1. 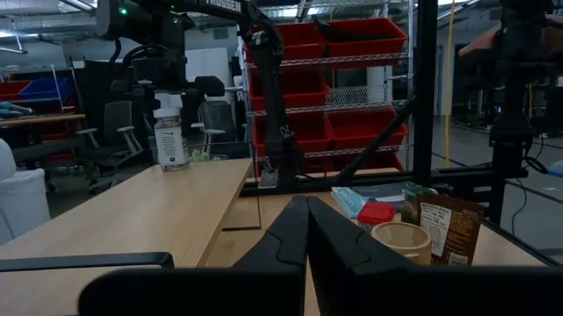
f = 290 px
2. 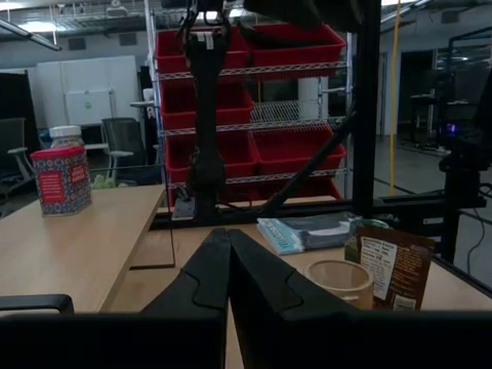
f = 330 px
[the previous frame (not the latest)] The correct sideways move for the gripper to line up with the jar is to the left.
